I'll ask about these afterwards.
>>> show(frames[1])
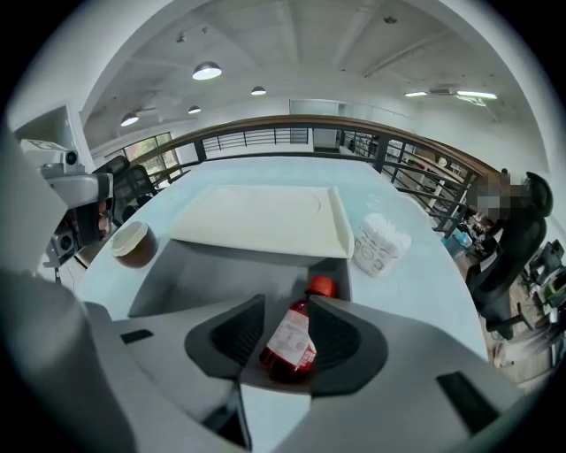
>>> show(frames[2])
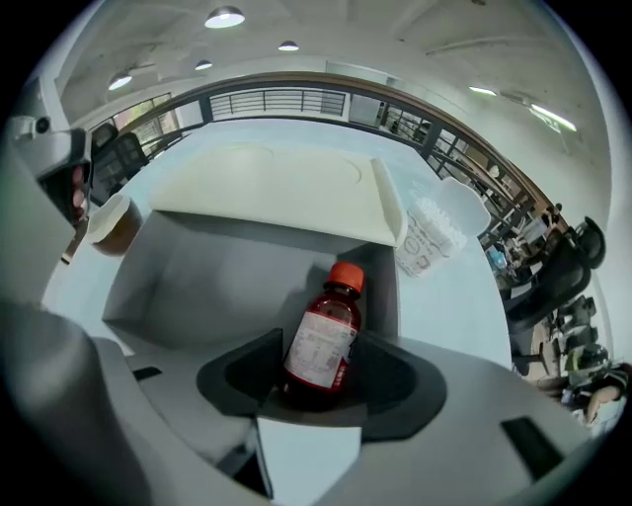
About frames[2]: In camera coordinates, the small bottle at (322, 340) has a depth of 8.4cm.
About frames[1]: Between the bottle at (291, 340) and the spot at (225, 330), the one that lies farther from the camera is the bottle at (291, 340).
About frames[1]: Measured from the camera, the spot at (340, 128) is 63.6cm away.
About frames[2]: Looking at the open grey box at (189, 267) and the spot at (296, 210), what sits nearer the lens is the spot at (296, 210).
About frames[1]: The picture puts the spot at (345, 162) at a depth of 63.1cm.
